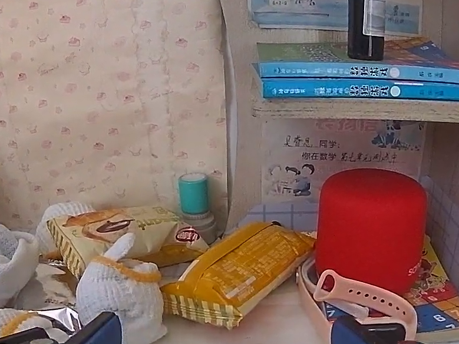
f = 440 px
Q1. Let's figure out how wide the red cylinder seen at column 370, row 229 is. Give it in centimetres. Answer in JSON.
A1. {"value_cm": 7.1}

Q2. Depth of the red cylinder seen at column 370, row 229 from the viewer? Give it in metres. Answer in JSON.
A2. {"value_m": 0.260}

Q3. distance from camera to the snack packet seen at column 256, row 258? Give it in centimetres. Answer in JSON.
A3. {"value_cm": 29.5}

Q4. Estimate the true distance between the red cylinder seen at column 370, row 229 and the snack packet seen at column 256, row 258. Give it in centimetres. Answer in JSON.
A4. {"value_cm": 7.9}

